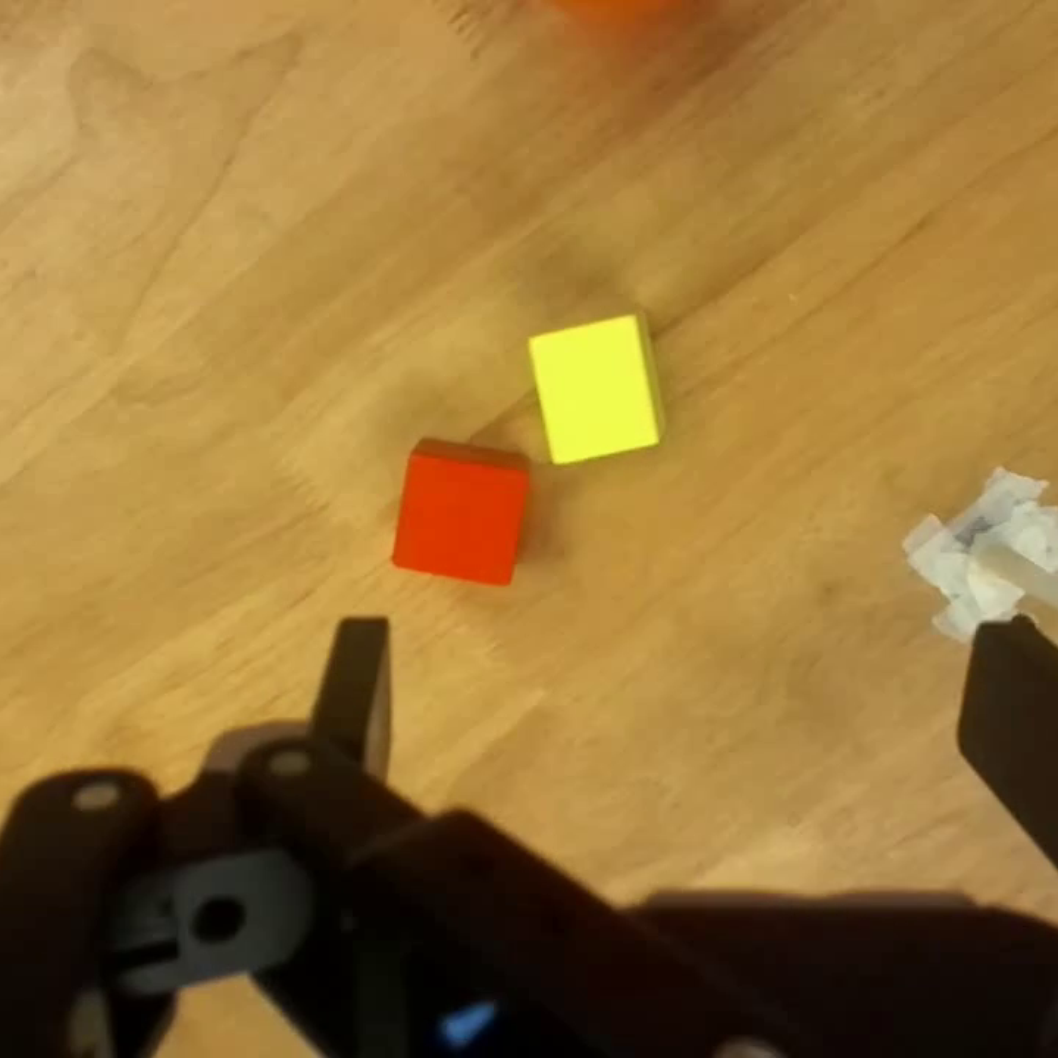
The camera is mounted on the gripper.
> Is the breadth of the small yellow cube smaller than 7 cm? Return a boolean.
True
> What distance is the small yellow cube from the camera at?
28.0 cm.
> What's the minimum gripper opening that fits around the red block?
3.3 cm.
